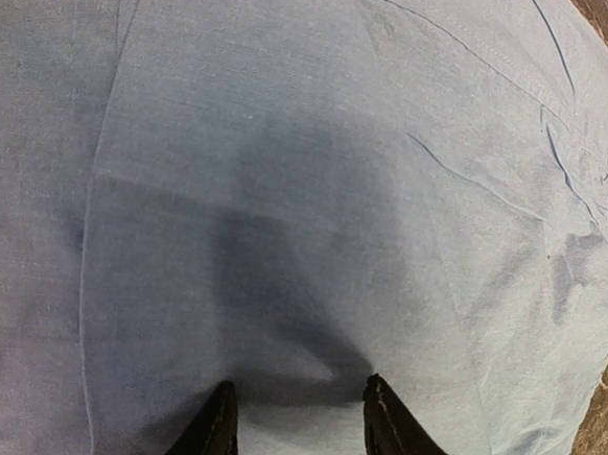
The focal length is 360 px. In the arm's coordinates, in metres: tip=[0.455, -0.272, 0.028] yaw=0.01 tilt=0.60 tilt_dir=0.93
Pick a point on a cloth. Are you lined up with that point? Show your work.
Cloth: at (289, 177)
Spot straight below the gripper: (300, 393)
Offset right in the picture ≈ -0.003 m
Offset up in the picture ≈ 0.062 m
Picture right, in the arm's axes = (cos(yaw), sin(yaw)) = (cos(0.01), sin(0.01)) = (1.000, 0.010)
Picture up, in the arm's axes = (-sin(yaw), cos(yaw)) = (-0.010, 1.000)
Move = offset right × picture right + offset up × picture up = -0.003 × (1.000, 0.010) + 0.062 × (-0.010, 1.000) = (-0.004, 0.062) m
Goal = tip + move = (0.455, -0.272) + (-0.004, 0.062) = (0.451, -0.210) m
Length of the move = √((-0.004)² + 0.062²) = 0.062 m
Lined up (within 0.02 m)? 0.062 ≥ 0.02, so no
